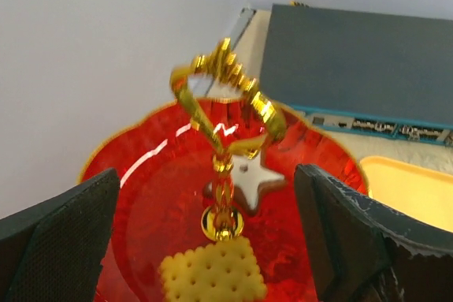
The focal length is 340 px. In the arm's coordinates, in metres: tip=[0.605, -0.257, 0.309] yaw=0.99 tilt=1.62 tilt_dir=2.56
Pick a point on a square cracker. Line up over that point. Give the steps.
Square cracker: at (212, 270)
Spot straight below the gripper: (218, 224)
Offset right in the image ≈ -0.002 m
Offset up in the image ≈ -0.024 m
Image right, in the arm's axes = (cos(yaw), sin(yaw)) = (cos(0.99), sin(0.99)) = (0.549, 0.836)
Image up, in the arm's axes = (-sin(yaw), cos(yaw)) = (-0.836, 0.549)
Move = offset right × image right + offset up × image up = -0.002 × (0.549, 0.836) + (-0.024) × (-0.836, 0.549) = (0.019, -0.015) m
Goal = tip + move = (0.605, -0.257) + (0.019, -0.015) = (0.624, -0.272) m
Length of the move = √(0.019² + (-0.015)²) = 0.024 m
Already lined up (within 0.02 m)? 0.024 ≥ 0.02, so no
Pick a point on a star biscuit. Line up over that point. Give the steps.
Star biscuit: at (254, 180)
Spot straight below the gripper: (218, 224)
Offset right in the image ≈ 0.021 m
Offset up in the image ≈ 0.027 m
Image right, in the arm's axes = (cos(yaw), sin(yaw)) = (cos(0.99), sin(0.99)) = (0.549, 0.836)
Image up, in the arm's axes = (-sin(yaw), cos(yaw)) = (-0.836, 0.549)
Move = offset right × image right + offset up × image up = 0.021 × (0.549, 0.836) + 0.027 × (-0.836, 0.549) = (-0.011, 0.032) m
Goal = tip + move = (0.605, -0.257) + (-0.011, 0.032) = (0.594, -0.225) m
Length of the move = √((-0.011)² + 0.032²) = 0.034 m
Already lined up (within 0.02 m)? 0.034 ≥ 0.02, so no
